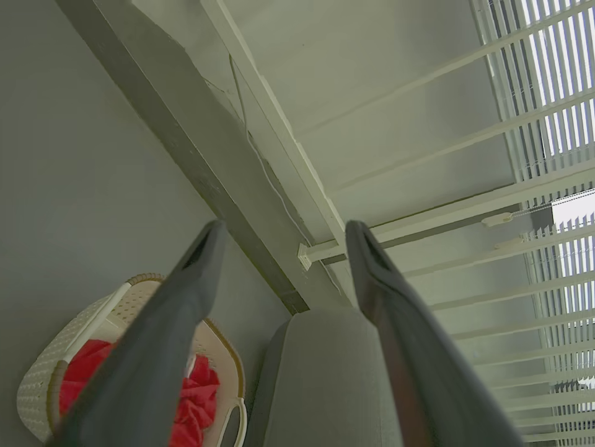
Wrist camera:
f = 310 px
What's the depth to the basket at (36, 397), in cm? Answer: Approx. 28.9 centimeters.
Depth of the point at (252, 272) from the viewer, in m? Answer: Approx. 0.898 meters.
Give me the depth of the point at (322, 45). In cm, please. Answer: Approx. 86.8 centimeters.
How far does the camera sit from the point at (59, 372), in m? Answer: Approx. 0.284 meters.
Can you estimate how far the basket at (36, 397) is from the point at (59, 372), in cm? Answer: Approx. 4.6 centimeters.
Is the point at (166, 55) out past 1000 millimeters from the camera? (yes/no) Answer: No.
